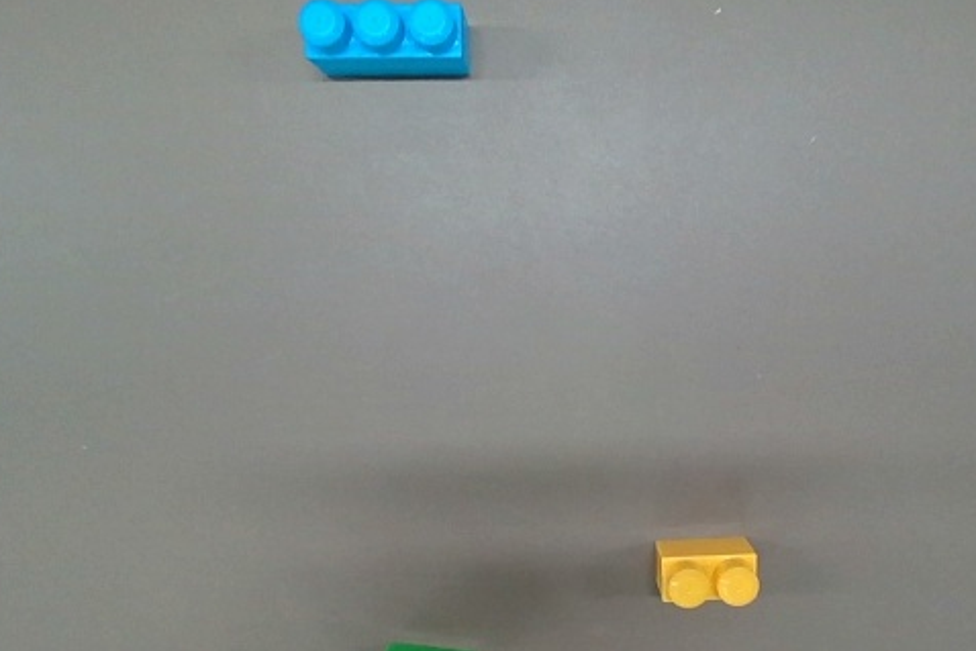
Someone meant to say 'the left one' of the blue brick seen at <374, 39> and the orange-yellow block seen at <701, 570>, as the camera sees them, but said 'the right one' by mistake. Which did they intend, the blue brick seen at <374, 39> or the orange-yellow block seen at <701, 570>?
The blue brick.
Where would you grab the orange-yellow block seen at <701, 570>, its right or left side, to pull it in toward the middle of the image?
Left.
